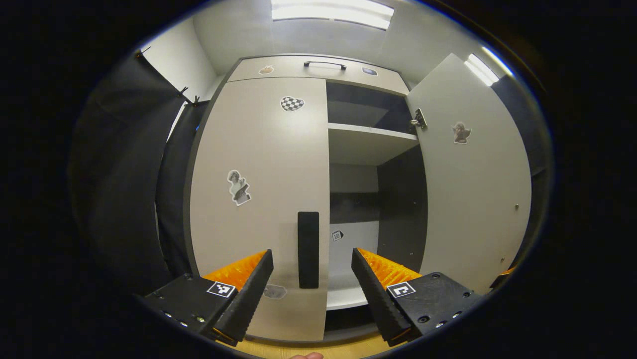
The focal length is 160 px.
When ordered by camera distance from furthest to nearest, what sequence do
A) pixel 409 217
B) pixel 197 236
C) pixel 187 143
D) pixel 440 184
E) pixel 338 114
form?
pixel 187 143 > pixel 338 114 > pixel 409 217 > pixel 440 184 > pixel 197 236

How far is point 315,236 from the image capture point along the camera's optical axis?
20.4cm

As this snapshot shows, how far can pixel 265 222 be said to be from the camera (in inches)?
9.03

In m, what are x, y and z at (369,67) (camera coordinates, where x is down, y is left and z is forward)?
(-0.407, -0.161, 0.353)

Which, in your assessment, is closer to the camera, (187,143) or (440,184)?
(440,184)

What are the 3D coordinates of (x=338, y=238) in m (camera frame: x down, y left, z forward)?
(0.223, -0.075, 0.524)

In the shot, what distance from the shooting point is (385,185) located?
1.687ft

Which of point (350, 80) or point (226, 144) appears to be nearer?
point (226, 144)

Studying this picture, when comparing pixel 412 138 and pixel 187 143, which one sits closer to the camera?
pixel 412 138

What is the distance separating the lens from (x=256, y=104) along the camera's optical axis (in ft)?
0.874

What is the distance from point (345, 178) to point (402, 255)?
1.143 feet

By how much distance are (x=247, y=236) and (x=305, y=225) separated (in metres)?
0.101

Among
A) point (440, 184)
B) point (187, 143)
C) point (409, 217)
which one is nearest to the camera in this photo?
point (440, 184)

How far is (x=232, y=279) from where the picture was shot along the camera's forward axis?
0.077 meters

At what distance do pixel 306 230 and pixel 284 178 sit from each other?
0.097m

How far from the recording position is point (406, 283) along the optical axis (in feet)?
0.212

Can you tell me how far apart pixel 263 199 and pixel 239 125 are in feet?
0.527

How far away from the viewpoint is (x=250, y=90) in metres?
0.273

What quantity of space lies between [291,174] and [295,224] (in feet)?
0.291

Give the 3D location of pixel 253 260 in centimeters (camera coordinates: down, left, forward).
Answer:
(7.8, 5.7, 11.8)

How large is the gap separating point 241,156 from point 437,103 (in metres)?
0.414

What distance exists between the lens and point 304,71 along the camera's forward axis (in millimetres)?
308

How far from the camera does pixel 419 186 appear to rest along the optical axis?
33.4 centimetres
